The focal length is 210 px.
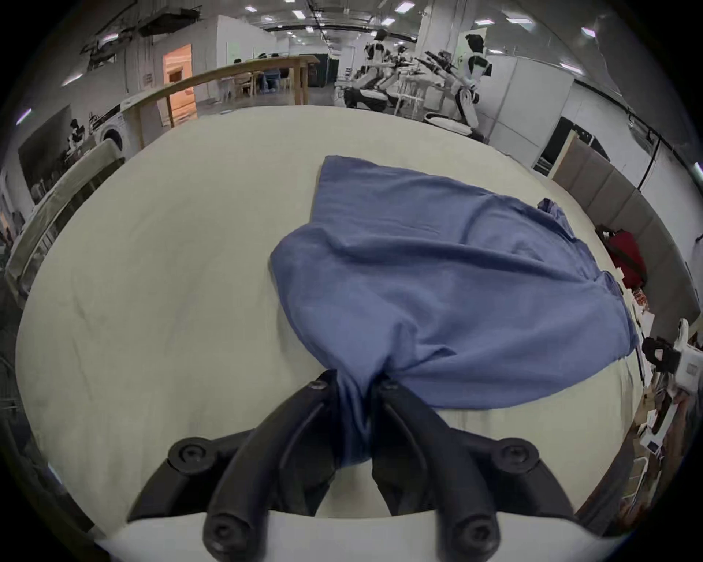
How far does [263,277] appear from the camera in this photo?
0.151 m

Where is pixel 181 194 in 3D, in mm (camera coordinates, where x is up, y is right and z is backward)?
(120, -234, -207)

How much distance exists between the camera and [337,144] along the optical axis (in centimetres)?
33.3

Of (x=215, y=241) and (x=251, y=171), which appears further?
(x=251, y=171)

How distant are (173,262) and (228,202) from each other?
9.4cm

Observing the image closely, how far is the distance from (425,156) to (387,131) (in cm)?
16.9

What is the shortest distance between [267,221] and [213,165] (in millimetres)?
211

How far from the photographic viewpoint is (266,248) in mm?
166

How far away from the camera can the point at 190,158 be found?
0.285 m

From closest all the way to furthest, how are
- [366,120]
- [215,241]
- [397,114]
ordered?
[215,241], [366,120], [397,114]

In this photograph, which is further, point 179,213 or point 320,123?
point 320,123

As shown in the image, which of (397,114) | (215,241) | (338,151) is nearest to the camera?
(215,241)

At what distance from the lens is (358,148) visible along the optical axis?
1.082 feet

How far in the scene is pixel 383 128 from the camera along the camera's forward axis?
1.532ft

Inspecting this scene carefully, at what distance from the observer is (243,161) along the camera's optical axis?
0.266 meters

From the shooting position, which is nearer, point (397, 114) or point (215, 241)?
point (215, 241)

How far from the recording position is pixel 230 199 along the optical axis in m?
0.202

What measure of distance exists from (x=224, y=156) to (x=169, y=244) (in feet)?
0.751

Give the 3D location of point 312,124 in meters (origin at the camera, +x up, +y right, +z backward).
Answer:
(0.397, -0.100, -0.423)

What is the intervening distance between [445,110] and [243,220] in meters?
4.708

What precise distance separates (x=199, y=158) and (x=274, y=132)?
0.176 meters

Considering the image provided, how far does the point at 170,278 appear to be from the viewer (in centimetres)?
13.7

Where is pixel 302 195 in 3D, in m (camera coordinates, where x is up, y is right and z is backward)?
(0.097, -0.056, -0.217)
